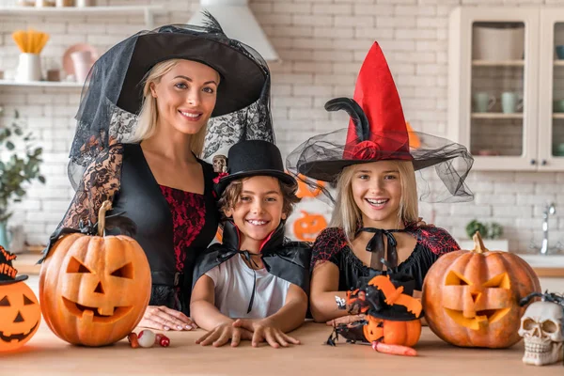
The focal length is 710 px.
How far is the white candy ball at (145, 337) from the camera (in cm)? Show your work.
Edges: (137, 338), (156, 338)
Real size: about 3.9 cm
Size in the image = 156 - 137 = 19 px
Distance = focal length * real size / size in the image = 710 * 3.9 / 19 = 145.7 cm
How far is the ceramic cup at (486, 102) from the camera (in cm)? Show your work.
Edges: (473, 102), (496, 102)
Real size: about 14.1 cm
Size in the image = 496 - 473 = 23 px
Distance = focal length * real size / size in the image = 710 * 14.1 / 23 = 435.3 cm
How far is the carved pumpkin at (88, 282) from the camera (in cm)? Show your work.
Edges: (105, 200), (105, 345)
Real size: about 30.3 cm
Size in the image = 345 - 200 = 145 px
Distance = focal length * real size / size in the image = 710 * 30.3 / 145 = 148.4 cm
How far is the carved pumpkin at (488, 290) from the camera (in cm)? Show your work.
Edges: (421, 290), (541, 290)
Real size: about 25.1 cm
Size in the image = 541 - 421 = 120 px
Distance = focal length * real size / size in the image = 710 * 25.1 / 120 = 148.5 cm
